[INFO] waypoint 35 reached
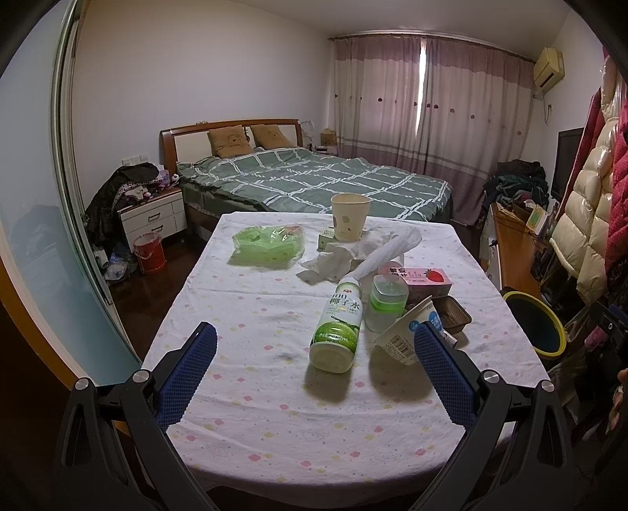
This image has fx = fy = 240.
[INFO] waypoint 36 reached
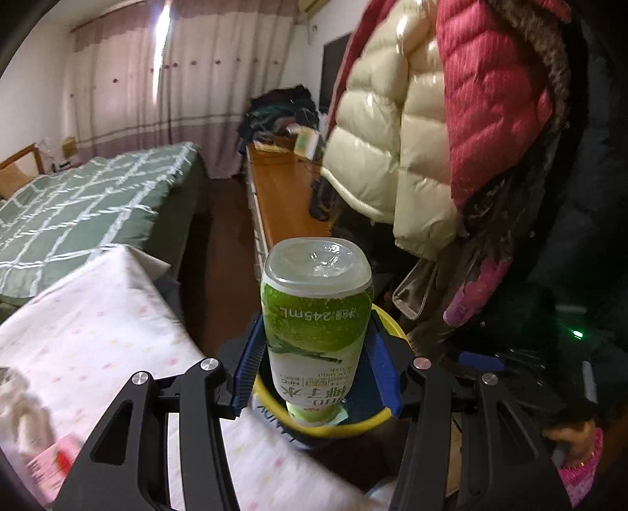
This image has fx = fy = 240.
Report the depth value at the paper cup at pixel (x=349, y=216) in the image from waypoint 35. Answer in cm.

approx. 46 centimeters

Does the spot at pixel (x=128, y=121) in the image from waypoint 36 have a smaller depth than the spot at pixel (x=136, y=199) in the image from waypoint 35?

no

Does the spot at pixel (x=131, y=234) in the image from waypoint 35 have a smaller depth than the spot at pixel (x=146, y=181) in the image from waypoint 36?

no

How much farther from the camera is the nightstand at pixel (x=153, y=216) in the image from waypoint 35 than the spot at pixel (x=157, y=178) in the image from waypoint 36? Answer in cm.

62 centimeters

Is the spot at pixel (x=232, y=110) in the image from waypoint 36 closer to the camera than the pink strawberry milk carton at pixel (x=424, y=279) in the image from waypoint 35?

no

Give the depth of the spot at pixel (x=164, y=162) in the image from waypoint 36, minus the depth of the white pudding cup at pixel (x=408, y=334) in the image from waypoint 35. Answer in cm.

104 centimeters

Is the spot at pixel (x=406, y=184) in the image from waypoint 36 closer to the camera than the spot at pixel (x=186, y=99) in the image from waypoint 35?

yes

